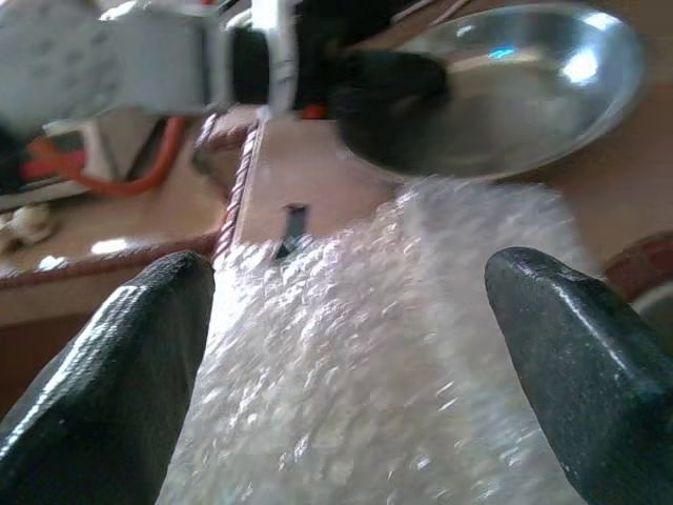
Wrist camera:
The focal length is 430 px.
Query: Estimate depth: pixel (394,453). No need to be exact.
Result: 12 centimetres
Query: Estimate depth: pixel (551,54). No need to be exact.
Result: 28 centimetres
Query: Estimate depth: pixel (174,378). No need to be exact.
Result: 7 centimetres
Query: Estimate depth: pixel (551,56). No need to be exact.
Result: 28 centimetres
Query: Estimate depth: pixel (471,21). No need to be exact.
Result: 30 centimetres
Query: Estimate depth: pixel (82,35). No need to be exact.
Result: 19 centimetres
